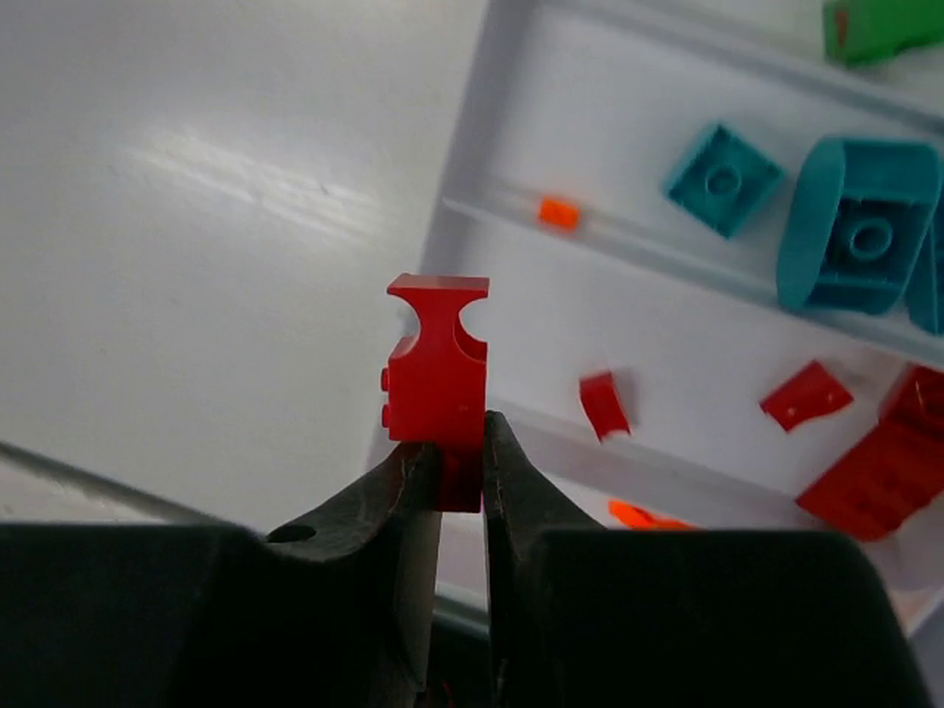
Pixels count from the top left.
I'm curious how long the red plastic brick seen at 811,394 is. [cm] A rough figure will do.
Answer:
3 cm.
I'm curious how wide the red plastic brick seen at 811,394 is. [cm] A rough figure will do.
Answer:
Somewhere near 2 cm.
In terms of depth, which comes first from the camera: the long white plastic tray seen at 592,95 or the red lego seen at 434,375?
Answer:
That would be the red lego.
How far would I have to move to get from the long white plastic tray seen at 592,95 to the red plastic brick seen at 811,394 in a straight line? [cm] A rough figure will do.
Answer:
Around 16 cm, point to point.
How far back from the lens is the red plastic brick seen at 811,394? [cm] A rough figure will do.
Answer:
The camera is 25 cm from the red plastic brick seen at 811,394.
